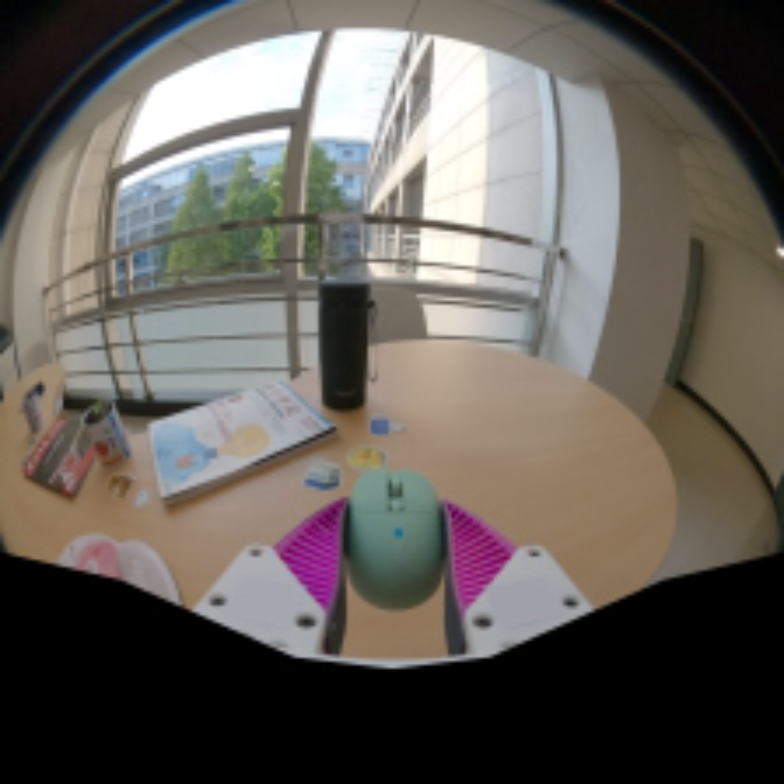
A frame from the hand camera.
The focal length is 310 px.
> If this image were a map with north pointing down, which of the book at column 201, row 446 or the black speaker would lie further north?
the book
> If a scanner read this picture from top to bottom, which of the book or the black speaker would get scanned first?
the black speaker
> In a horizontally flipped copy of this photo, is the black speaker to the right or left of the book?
left
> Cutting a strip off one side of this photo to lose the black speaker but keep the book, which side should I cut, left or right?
right
